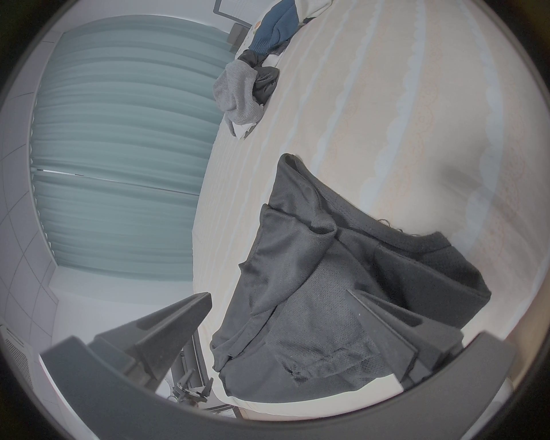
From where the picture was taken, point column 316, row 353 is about 4.1 in away.
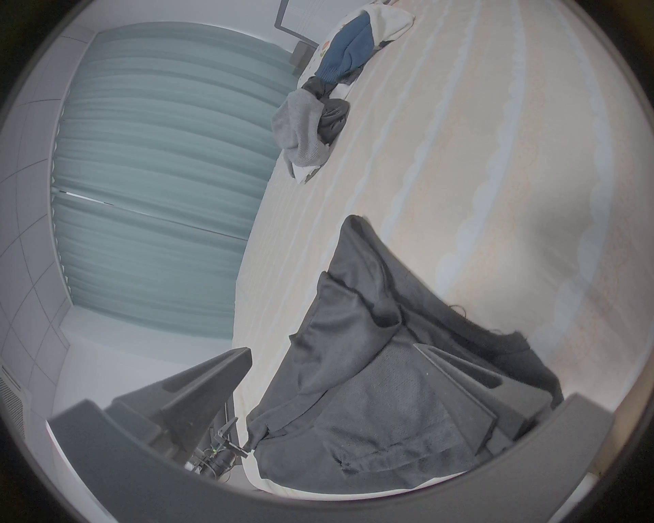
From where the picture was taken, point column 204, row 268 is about 63.4 in away.
